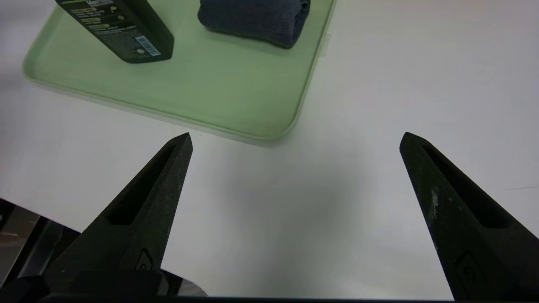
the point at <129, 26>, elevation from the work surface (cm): 6
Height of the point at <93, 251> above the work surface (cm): 19
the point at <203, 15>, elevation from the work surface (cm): 3
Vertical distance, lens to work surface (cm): 25
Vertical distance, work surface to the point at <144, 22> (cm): 6
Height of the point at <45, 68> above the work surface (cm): 0
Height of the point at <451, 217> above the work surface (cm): 16
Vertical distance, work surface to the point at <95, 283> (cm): 20
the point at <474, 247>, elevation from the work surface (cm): 17
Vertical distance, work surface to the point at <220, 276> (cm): 0
